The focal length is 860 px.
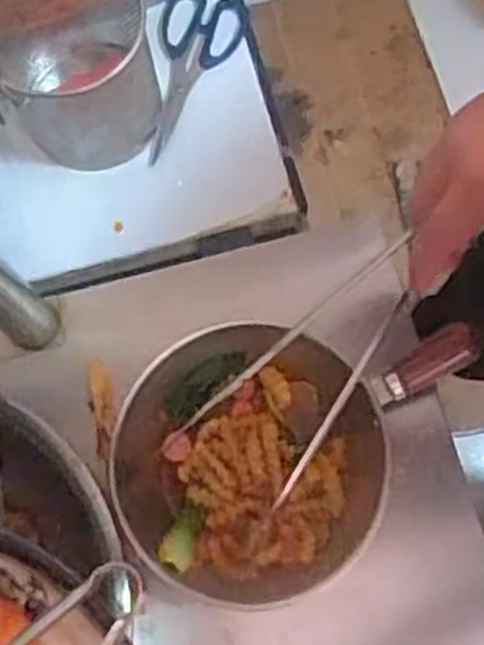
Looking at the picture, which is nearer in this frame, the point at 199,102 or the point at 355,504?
the point at 355,504

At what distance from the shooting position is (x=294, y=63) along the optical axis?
1565 millimetres

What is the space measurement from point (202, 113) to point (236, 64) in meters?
0.061

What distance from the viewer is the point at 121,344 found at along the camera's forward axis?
0.760 m

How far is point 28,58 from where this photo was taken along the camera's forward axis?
793 millimetres

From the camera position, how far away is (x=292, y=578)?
596 mm

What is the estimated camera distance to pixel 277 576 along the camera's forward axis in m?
0.599

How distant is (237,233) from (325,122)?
2.640 ft

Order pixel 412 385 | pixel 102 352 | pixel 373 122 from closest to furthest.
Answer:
1. pixel 412 385
2. pixel 102 352
3. pixel 373 122

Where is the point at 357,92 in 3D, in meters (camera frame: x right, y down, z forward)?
(0.220, -0.438, 1.579)

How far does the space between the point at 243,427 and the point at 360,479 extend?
0.093m

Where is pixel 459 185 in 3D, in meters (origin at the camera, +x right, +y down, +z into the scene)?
(0.113, -0.072, 0.436)

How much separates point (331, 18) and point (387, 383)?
3.897ft

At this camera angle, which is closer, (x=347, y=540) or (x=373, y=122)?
(x=347, y=540)

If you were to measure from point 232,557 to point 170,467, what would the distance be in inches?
3.11

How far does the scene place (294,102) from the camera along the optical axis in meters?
1.545

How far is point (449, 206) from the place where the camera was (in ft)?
1.426

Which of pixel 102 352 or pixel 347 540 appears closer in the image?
pixel 347 540

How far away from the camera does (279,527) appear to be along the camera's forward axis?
633 mm

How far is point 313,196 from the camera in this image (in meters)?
1.500

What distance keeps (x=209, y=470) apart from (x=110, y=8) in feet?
1.460

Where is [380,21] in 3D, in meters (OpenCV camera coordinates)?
(0.270, -0.588, 1.604)

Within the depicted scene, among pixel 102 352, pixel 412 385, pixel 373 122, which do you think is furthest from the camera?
pixel 373 122
